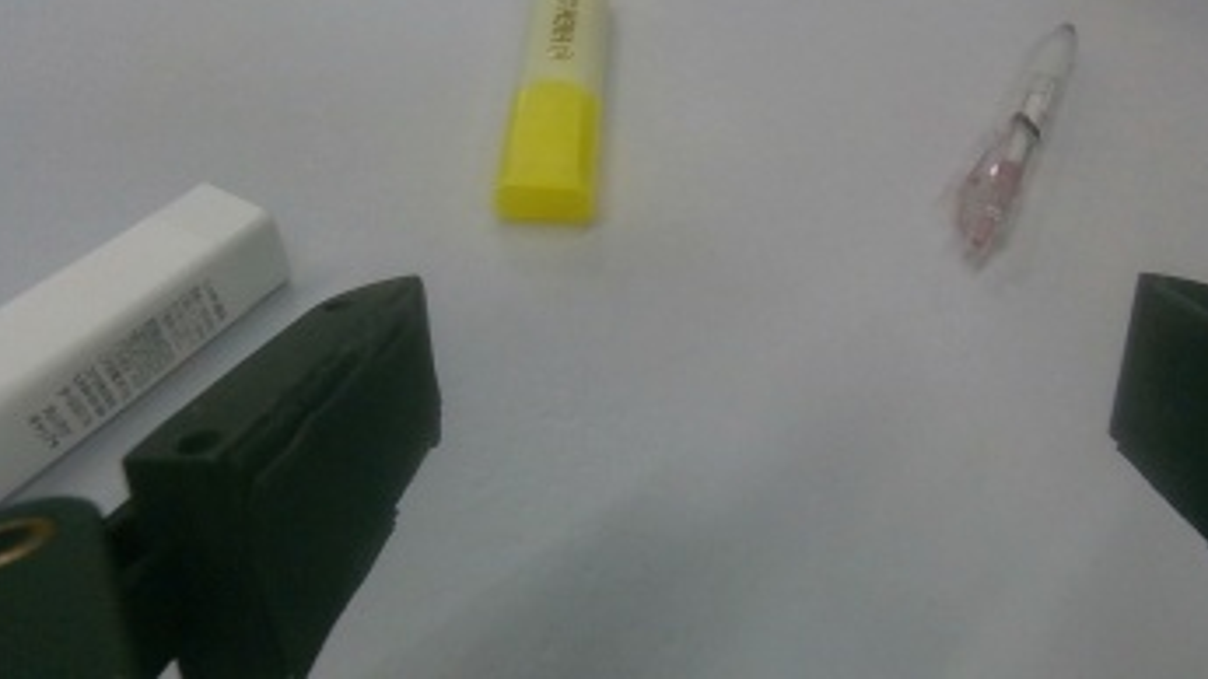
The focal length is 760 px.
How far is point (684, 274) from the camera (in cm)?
18.3
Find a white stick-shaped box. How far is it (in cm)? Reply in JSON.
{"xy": [117, 320], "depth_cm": 13.1}
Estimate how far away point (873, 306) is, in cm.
18.3
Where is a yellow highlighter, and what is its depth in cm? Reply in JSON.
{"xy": [554, 92], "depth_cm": 20.4}
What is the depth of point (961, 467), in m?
0.15
